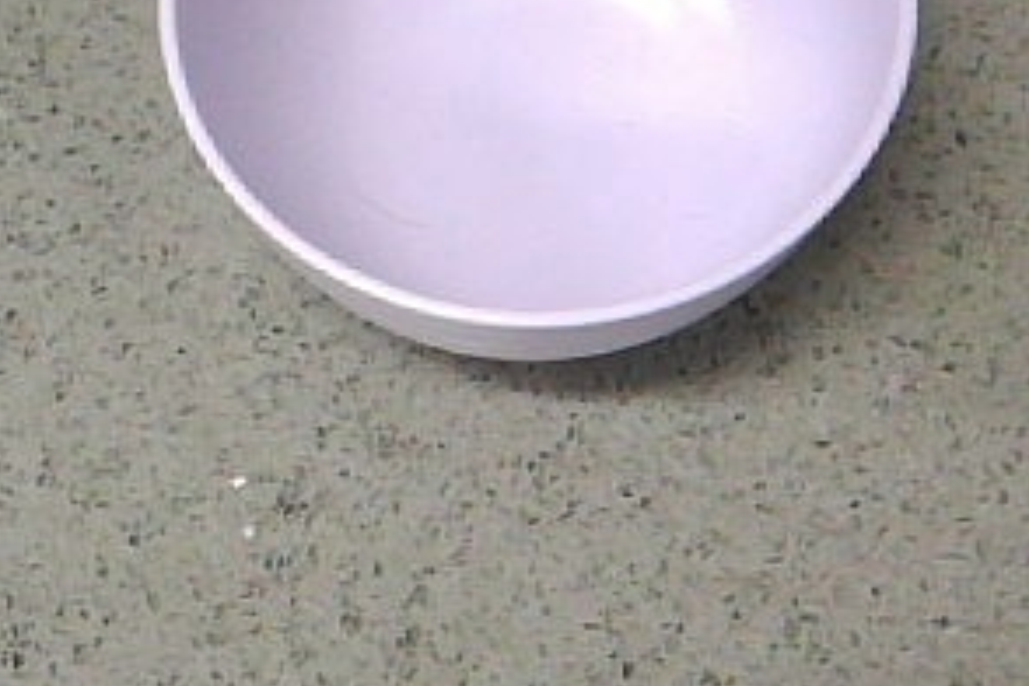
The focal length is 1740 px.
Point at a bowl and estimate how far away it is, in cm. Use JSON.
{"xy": [540, 29], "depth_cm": 36.0}
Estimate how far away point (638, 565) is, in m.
0.333
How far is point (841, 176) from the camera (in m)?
0.295
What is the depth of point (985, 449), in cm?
34.0
